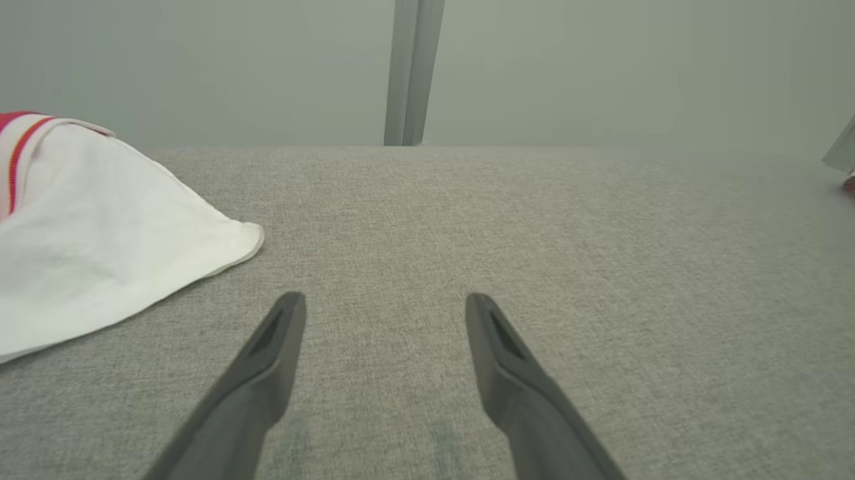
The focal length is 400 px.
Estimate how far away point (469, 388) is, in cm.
14.0
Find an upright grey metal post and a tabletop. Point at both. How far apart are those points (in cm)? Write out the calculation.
Upright grey metal post: pixel (411, 73), depth: about 54.9 cm
Tabletop: pixel (587, 246), depth: about 20.9 cm
Gap in the image plane: about 27.5 cm
Depth gap = 54.9 - 20.9 = 34.0 cm
Straight-line distance = sqrt(gap in the image plane^2 + depth gap^2) = sqrt(27.5^2 + 34.0^2) = 43.7 cm
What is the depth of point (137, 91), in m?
0.48
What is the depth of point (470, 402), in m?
0.14
